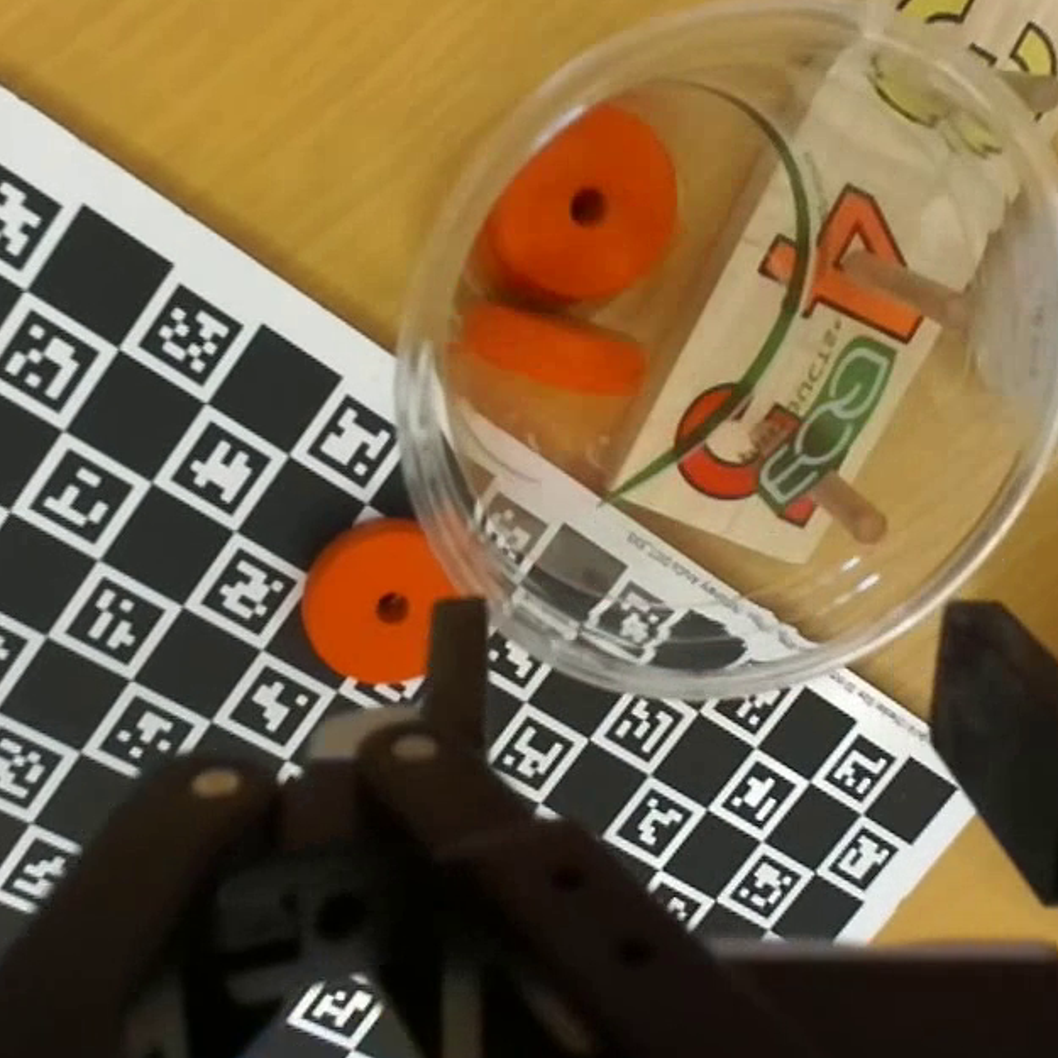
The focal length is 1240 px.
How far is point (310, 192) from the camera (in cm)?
24.7
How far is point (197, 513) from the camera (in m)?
0.257
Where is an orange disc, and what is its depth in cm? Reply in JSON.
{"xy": [581, 222], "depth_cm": 24.1}
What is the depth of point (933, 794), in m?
0.328
